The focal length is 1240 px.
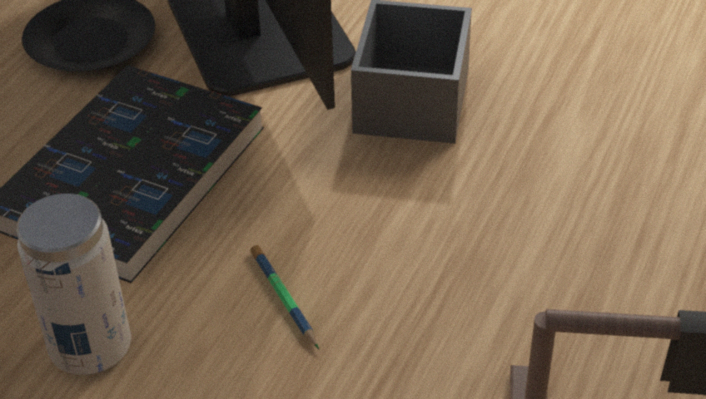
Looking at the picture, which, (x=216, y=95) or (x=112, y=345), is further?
(x=216, y=95)

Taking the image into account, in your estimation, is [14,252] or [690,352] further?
[14,252]

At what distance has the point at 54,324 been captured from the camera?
1.001 metres

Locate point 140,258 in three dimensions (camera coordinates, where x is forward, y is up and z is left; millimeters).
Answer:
(1129, -54, 194)

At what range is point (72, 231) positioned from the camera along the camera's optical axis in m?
0.956

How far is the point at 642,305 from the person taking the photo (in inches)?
43.04

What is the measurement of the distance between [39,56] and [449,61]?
44.9 centimetres

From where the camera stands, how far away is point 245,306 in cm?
110.1

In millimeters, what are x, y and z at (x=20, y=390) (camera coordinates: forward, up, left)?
(1038, -161, 279)

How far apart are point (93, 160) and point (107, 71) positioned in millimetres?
181

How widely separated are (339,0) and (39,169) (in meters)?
0.431

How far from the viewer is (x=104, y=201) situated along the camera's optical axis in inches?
45.82

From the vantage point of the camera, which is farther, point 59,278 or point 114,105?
point 114,105

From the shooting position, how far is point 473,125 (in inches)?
50.26

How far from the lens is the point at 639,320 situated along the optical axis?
2.823 ft

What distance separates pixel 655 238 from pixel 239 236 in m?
0.390

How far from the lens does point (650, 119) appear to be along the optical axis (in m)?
1.279
